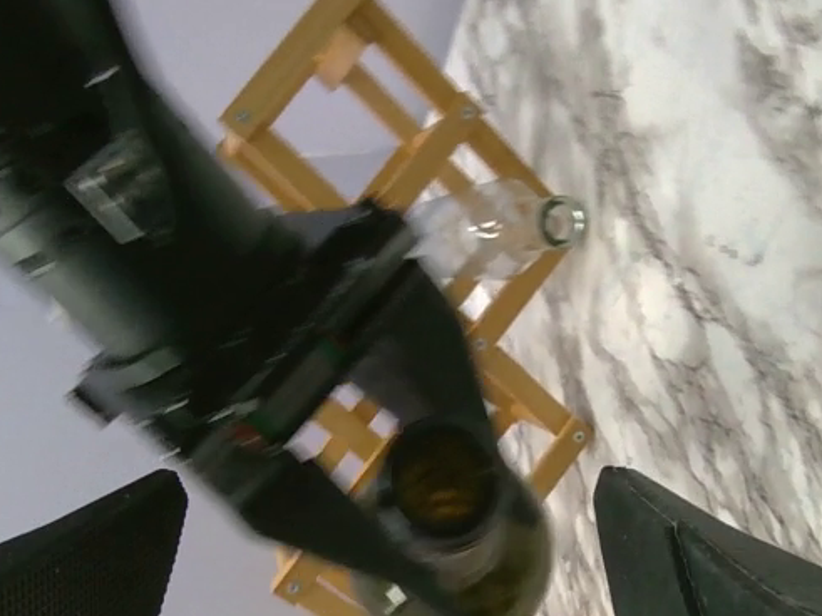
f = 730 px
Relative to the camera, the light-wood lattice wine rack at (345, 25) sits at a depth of eighteen inches.
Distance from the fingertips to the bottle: fifteen inches.
